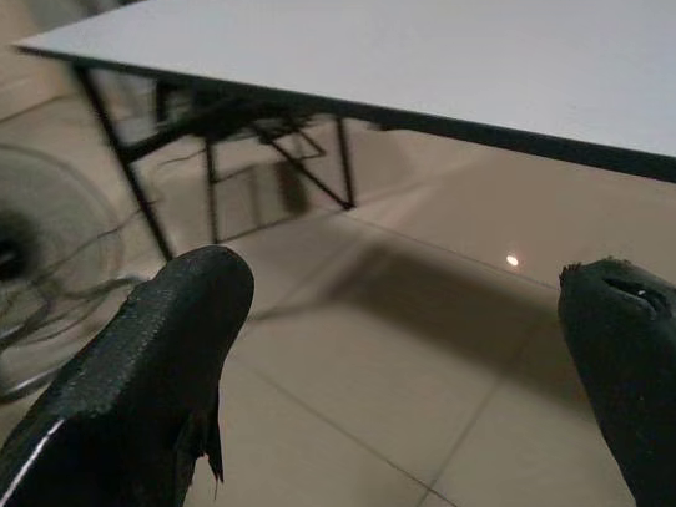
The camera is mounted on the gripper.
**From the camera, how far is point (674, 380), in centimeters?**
~6.4 cm

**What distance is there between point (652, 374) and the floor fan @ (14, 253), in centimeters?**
~114.5 cm

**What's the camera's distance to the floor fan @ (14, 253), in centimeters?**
~100.1 cm

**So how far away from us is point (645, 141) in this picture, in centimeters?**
~26.8 cm

